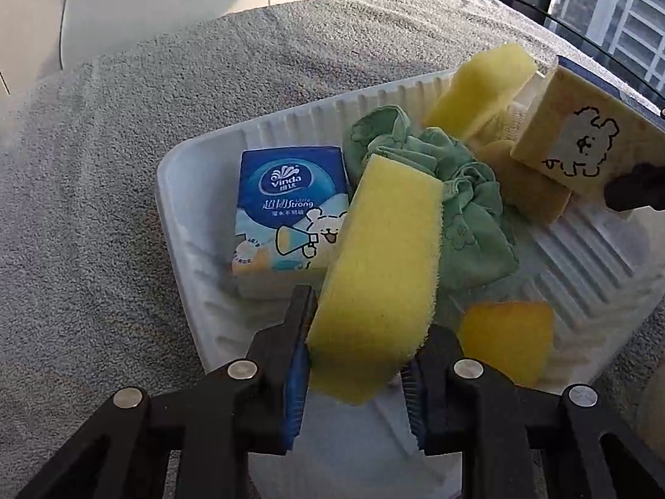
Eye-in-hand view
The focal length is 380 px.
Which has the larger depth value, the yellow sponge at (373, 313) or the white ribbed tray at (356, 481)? the white ribbed tray
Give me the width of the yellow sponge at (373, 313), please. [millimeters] ~27 millimeters
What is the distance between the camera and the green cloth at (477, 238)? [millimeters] ~152 millimeters
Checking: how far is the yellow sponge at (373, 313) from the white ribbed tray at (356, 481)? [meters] ~0.085 meters
